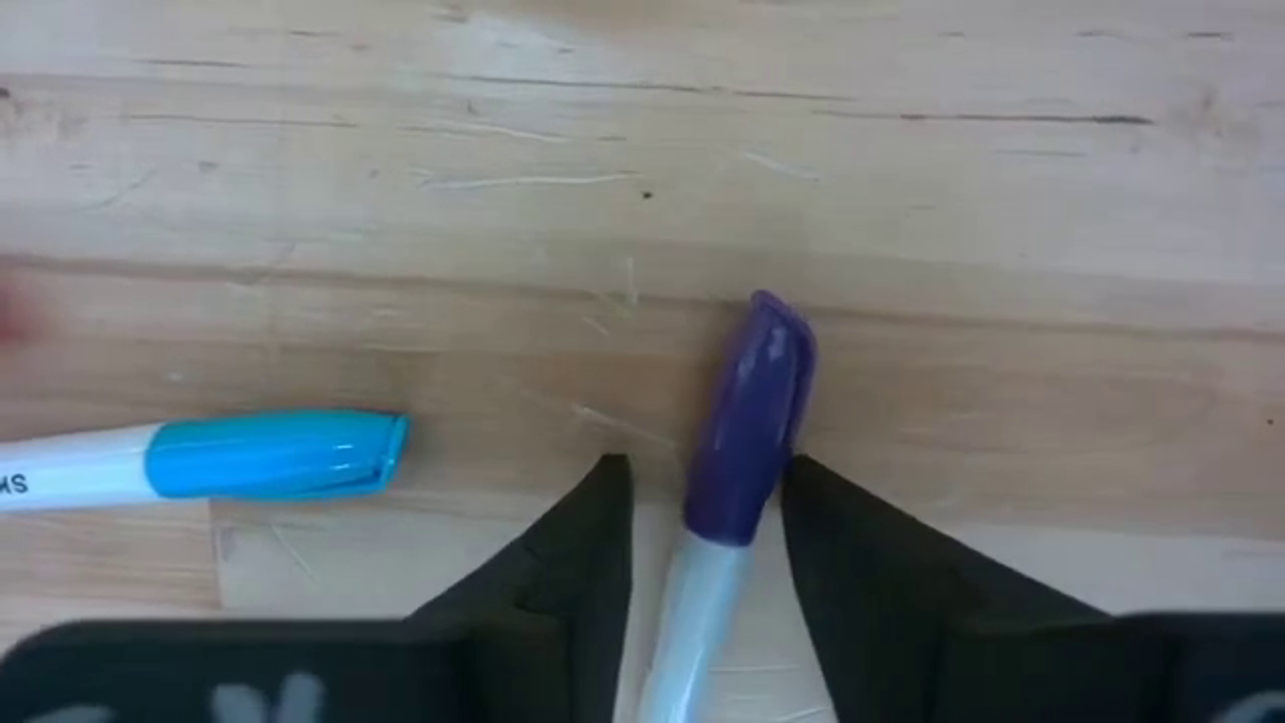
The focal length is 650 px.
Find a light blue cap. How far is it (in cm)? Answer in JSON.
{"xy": [272, 454], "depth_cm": 9.8}
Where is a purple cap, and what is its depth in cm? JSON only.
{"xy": [753, 412], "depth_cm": 9.8}
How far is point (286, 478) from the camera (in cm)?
9.8
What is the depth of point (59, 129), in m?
0.10
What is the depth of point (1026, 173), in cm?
9.6
